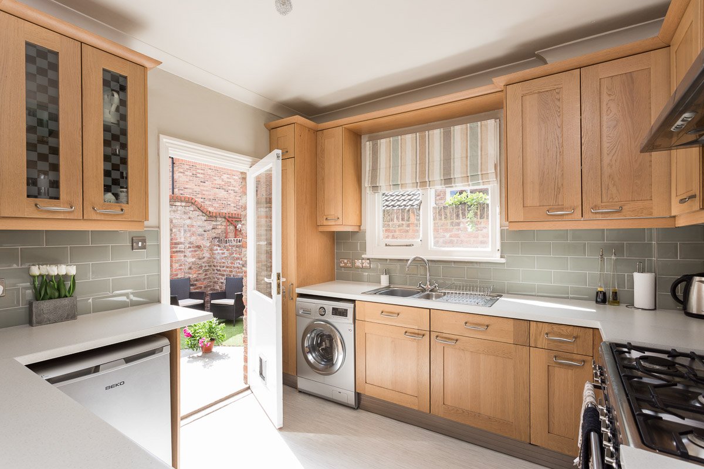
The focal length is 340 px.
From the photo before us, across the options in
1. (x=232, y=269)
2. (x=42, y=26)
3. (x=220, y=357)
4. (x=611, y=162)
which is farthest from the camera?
(x=232, y=269)

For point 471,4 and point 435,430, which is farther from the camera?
point 435,430

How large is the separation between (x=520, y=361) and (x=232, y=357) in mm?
3249

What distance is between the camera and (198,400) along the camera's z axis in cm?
295

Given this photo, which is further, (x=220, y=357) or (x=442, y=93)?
(x=220, y=357)

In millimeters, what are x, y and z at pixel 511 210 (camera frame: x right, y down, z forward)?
(1133, -173, 2389)

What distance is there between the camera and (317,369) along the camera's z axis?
304cm

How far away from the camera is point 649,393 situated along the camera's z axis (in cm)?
114

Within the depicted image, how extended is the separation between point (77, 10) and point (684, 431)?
3333 mm

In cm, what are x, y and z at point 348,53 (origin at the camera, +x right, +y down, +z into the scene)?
(-2, -136, 253)

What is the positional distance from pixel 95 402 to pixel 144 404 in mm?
243

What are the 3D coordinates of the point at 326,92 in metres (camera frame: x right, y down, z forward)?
(-0.24, -1.36, 3.22)

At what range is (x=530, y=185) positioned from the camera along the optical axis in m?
2.32

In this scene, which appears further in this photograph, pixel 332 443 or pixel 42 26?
pixel 332 443

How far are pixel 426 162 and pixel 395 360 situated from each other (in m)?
1.76

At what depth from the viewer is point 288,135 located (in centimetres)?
328

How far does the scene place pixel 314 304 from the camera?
3.04 meters

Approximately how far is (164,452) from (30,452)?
1.47m

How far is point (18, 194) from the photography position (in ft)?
5.34

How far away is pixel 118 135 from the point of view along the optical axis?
202cm

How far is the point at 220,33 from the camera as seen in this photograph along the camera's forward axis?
2.24 metres

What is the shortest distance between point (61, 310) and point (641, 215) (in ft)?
11.2

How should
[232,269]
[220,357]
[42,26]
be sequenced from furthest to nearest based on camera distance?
1. [232,269]
2. [220,357]
3. [42,26]
